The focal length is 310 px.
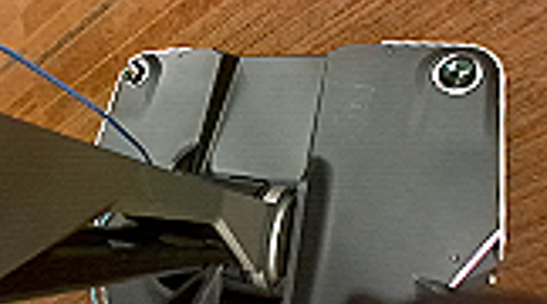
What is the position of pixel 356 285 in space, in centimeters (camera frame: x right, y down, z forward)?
(9.8, 15.9, 36.3)

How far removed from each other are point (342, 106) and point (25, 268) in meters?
0.372

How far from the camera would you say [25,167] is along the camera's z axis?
14.2 centimetres

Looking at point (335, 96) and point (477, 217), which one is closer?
point (477, 217)

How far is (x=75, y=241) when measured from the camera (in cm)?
19.1

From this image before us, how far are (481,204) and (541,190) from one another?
0.317 m

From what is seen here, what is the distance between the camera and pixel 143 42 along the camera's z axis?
93.1cm

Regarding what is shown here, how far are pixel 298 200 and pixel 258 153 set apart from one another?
11.7cm

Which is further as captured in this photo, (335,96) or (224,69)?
(224,69)

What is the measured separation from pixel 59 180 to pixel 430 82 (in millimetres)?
415

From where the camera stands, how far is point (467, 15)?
64.3 centimetres

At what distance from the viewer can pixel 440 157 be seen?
37.9 centimetres

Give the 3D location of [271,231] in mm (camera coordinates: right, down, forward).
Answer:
(-2, 92, 352)

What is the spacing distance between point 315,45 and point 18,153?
0.694 metres

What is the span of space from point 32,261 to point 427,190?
38.2 cm

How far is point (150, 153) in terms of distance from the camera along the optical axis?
526mm

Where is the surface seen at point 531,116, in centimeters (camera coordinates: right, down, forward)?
(48.9, -6.7, 57.7)

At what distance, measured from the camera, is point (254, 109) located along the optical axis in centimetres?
50.7

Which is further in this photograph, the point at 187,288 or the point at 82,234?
the point at 82,234

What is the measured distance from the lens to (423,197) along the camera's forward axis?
0.374 meters

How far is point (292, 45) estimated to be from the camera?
2.509 ft

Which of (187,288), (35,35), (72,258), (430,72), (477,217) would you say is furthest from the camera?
(35,35)

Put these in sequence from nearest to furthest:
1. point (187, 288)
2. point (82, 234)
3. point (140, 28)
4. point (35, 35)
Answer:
point (187, 288) < point (82, 234) < point (140, 28) < point (35, 35)
